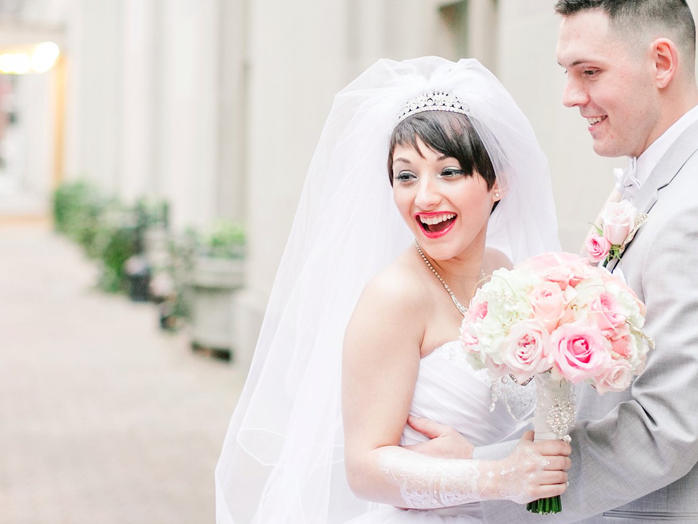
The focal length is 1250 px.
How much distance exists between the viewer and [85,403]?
10945 mm

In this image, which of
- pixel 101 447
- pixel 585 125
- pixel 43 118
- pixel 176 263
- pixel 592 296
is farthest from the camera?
pixel 43 118

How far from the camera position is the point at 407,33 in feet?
30.5

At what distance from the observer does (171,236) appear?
57.8ft

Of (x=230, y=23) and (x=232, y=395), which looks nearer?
(x=232, y=395)

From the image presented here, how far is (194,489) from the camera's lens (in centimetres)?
820

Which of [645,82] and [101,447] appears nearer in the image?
[645,82]

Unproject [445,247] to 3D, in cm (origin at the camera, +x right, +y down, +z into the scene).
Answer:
(23, -3, 295)

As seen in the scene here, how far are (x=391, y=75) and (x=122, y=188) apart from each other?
22.0 m

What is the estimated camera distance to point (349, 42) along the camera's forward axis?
9.89 m

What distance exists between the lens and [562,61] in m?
2.82

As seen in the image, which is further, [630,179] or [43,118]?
[43,118]

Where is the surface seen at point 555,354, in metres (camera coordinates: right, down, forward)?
(0.39, 0.18, 2.38)

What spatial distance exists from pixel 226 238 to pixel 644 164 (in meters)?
11.1

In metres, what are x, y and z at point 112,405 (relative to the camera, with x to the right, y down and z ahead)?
(-2.04, 1.24, 10.87)

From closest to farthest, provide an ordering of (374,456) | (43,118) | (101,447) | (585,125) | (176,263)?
1. (374,456)
2. (585,125)
3. (101,447)
4. (176,263)
5. (43,118)

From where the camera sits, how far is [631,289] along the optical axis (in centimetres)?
261

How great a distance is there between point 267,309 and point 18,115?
249 feet

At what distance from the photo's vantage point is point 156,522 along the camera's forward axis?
745 cm

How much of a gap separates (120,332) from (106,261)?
4177 millimetres

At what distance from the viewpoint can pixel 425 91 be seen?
3.11m

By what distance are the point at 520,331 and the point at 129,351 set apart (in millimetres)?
11695

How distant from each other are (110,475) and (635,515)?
6.21 m
